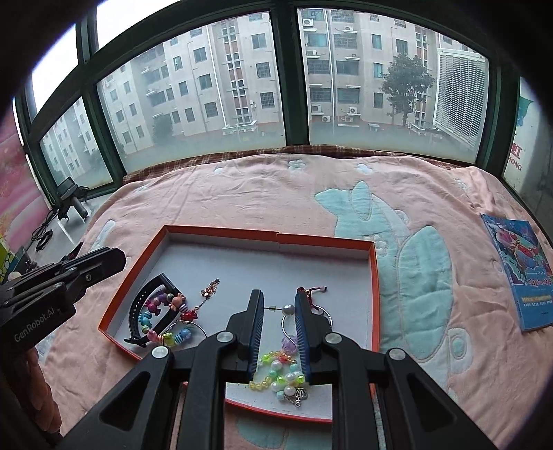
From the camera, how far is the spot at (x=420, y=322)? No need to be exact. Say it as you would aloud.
Seven inches
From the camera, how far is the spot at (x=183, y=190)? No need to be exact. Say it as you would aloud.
Seventeen inches
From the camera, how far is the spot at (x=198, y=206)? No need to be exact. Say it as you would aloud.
Fifteen inches
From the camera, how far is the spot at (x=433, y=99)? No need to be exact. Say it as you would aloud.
Fourteen inches
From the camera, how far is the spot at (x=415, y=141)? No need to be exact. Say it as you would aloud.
Seventeen inches
